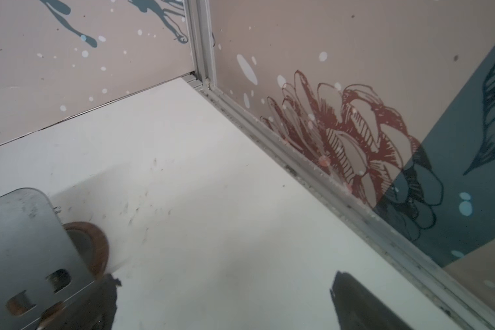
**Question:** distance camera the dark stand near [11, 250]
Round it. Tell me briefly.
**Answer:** About 17 cm.

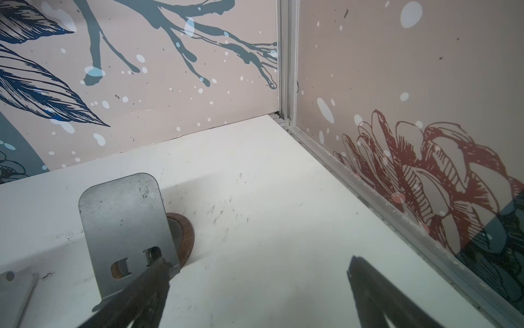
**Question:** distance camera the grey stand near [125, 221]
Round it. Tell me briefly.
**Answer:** About 18 cm.

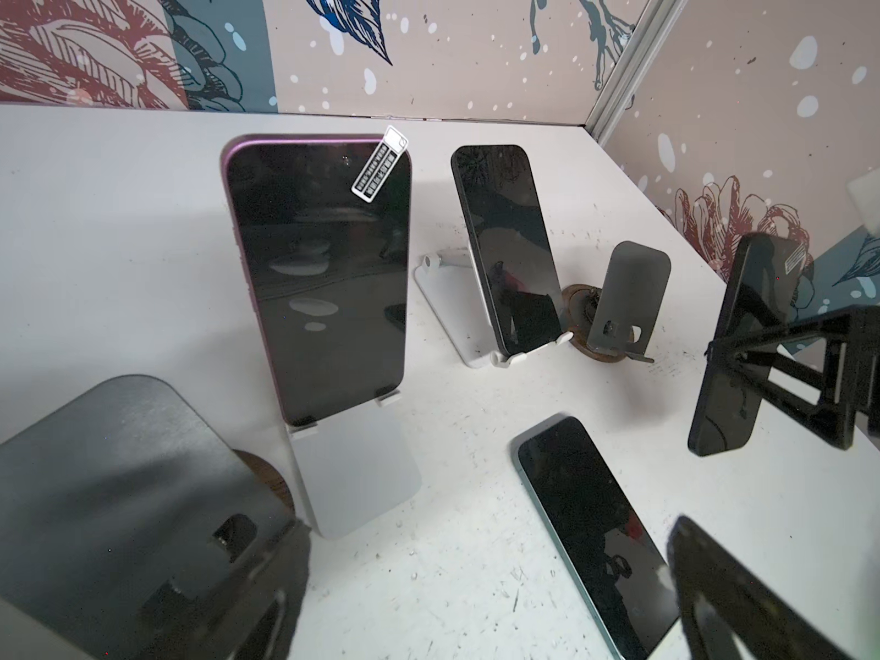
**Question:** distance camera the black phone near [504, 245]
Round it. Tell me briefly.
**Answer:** About 28 cm.

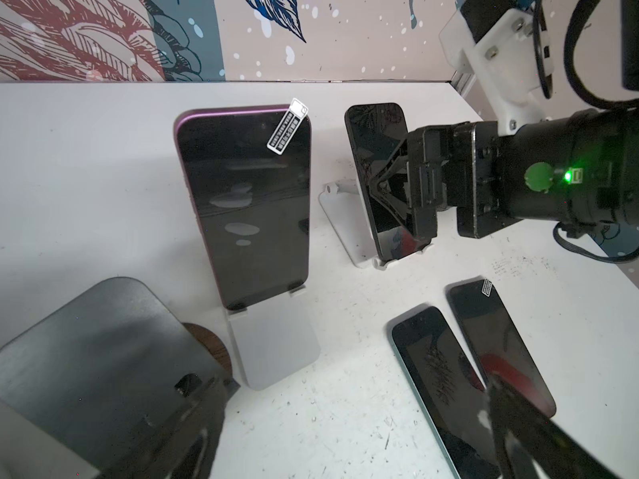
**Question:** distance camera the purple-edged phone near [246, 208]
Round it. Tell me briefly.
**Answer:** About 17 cm.

